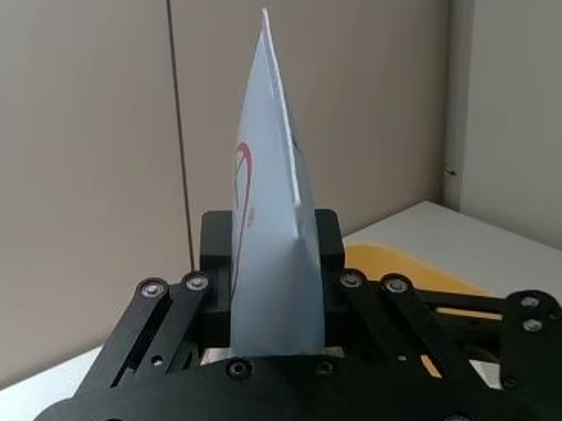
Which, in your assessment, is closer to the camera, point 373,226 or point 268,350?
point 268,350

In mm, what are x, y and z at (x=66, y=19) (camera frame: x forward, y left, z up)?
(494, 184, 164)

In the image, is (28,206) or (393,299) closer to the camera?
(393,299)

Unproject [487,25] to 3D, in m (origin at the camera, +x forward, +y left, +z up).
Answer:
(0.843, -0.292, 0.262)

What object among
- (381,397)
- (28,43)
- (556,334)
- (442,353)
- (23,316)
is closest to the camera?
(381,397)

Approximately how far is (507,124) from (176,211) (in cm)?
50.8

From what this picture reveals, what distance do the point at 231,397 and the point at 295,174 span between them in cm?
5.1

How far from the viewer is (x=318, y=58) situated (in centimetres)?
73.3

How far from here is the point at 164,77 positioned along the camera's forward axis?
0.583 meters

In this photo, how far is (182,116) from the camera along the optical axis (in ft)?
2.029

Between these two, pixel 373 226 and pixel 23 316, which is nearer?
pixel 23 316

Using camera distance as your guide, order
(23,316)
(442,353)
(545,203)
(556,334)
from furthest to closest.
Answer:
(545,203) → (23,316) → (556,334) → (442,353)

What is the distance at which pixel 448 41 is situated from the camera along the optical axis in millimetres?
894

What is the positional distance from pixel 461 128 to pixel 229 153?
0.427 m

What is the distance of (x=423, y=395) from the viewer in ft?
0.399

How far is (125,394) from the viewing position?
0.120 meters

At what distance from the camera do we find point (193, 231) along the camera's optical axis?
0.690m

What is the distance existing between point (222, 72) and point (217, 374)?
0.544 m

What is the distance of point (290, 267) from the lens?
139mm

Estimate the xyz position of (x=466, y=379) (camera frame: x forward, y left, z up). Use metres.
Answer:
(0.138, -0.041, -0.037)

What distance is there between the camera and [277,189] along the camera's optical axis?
0.462 feet
